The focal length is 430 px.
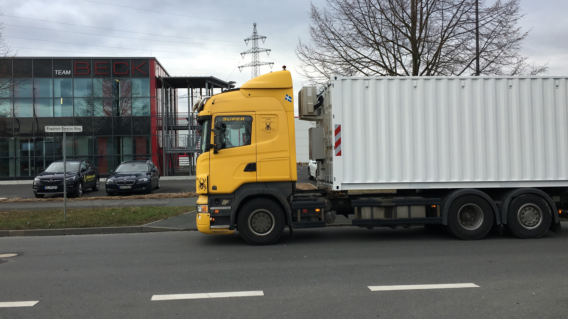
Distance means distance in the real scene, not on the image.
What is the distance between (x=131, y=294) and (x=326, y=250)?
3.65m

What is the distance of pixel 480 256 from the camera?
6.97 metres

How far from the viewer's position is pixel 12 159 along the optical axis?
30094 millimetres

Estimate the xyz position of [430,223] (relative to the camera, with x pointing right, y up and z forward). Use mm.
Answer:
(2845, -1243, 8323)

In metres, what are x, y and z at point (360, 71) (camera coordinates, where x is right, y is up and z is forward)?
(2.97, 3.43, 16.59)

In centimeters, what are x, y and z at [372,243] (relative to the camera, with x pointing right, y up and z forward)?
(172, -164, 832)

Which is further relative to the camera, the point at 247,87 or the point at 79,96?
the point at 79,96

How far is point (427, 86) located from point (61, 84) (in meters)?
29.1

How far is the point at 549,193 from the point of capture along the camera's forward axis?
8725mm

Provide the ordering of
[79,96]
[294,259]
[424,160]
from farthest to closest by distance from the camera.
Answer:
[79,96]
[424,160]
[294,259]

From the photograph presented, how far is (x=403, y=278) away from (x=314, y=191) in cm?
338

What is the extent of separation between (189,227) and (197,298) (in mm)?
5626

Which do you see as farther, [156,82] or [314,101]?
[156,82]

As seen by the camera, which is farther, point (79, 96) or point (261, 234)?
point (79, 96)

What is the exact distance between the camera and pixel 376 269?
6227 mm

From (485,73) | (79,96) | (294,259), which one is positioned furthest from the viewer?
(79,96)

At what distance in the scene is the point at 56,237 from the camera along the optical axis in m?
9.79

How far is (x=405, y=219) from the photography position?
329 inches

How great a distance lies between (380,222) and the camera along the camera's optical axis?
27.3ft

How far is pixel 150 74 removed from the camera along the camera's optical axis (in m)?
30.9

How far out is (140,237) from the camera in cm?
950

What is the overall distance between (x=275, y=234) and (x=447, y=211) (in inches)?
133

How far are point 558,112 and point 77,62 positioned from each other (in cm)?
3015
